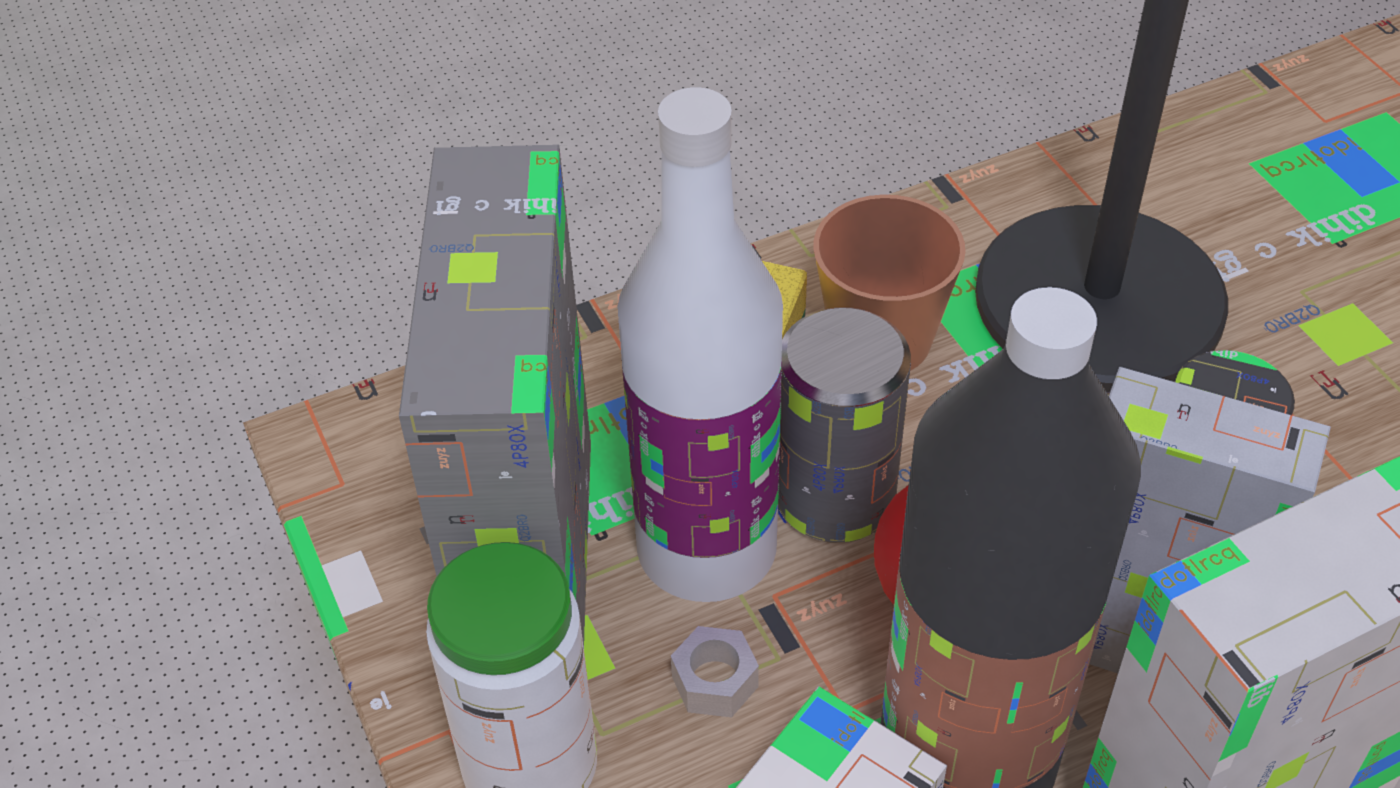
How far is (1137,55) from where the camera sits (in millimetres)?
896

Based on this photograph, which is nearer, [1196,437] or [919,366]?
[1196,437]

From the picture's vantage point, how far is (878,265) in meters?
1.023

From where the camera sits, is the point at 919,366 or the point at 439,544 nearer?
the point at 439,544

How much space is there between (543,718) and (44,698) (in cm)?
108.0

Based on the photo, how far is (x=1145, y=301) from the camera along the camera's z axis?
102.3 centimetres

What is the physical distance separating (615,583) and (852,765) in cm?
19.7

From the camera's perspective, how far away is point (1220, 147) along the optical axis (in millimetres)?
1132

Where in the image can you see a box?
(498, 362)

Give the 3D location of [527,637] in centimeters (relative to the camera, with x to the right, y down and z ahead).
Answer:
(-7.2, 10.2, 72.0)

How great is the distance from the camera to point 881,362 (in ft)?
2.791

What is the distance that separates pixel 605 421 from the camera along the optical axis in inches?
38.92

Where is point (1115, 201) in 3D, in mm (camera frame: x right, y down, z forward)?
(234, -108, 968)

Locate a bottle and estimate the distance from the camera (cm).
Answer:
(702, 371), 76.7 cm

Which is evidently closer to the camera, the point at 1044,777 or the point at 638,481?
the point at 1044,777

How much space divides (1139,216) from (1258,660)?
19.23 inches

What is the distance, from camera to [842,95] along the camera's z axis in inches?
87.78

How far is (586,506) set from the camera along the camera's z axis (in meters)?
0.929

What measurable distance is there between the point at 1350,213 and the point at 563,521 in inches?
23.24
